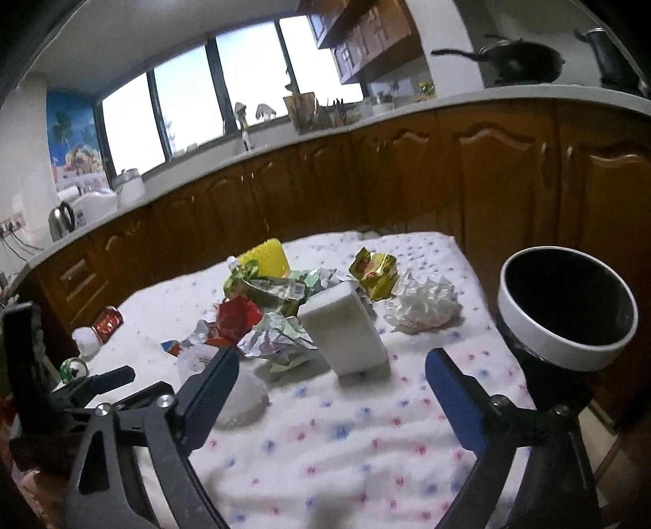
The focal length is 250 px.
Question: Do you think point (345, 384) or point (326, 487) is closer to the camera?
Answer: point (326, 487)

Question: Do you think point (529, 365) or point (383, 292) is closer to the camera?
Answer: point (529, 365)

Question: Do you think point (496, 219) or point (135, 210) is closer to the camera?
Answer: point (496, 219)

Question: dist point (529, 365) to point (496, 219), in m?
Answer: Straight line: 0.610 m.

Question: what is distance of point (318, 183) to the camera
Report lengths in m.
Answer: It's 1.536 m away.

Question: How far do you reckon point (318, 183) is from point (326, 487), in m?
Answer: That's roughly 1.603 m.

